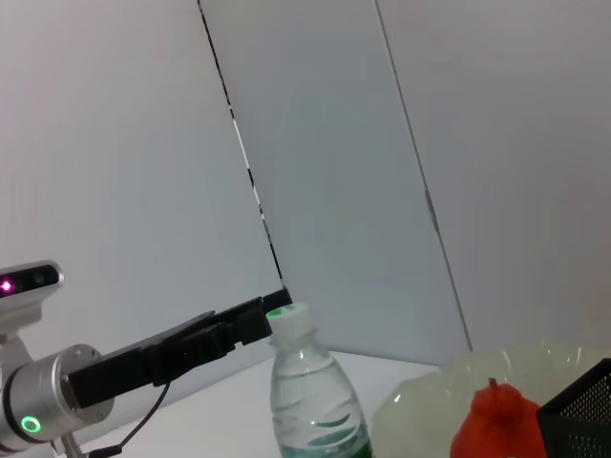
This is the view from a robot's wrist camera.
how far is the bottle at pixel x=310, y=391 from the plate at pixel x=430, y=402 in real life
6.7 inches.

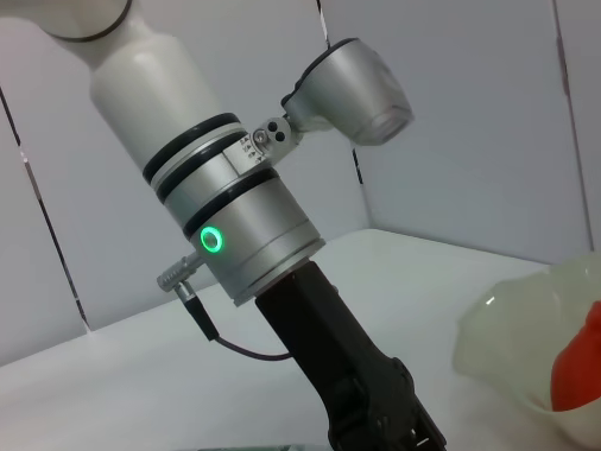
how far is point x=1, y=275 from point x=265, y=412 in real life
17.3 inches.

